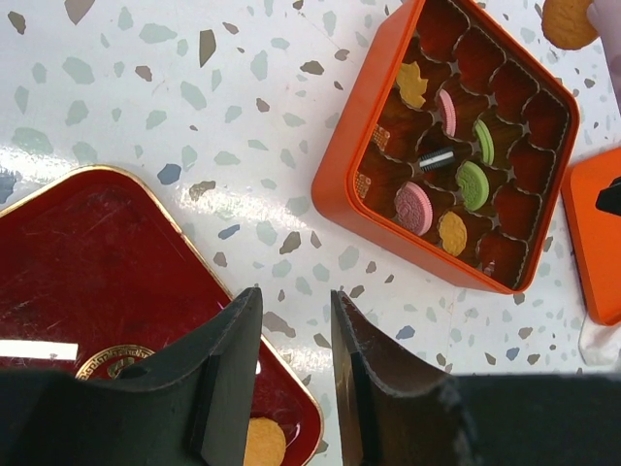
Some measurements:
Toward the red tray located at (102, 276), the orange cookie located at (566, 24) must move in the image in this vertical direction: down.
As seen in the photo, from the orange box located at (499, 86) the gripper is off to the left.
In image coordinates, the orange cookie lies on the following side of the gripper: right.
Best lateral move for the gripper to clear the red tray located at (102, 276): right.
